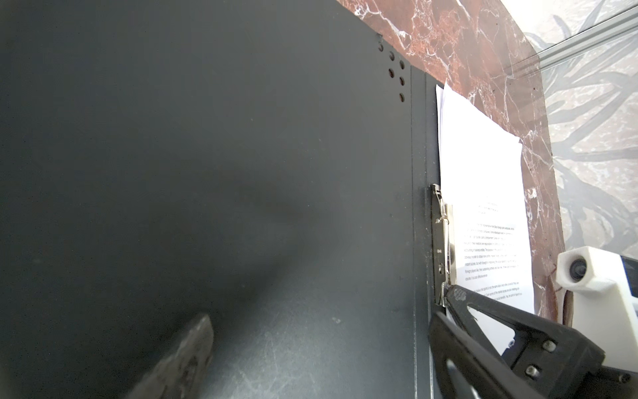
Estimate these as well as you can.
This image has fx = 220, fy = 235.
end effector to the metal clip axial - 11.5 centimeters
the metal clip left or right of hand - right
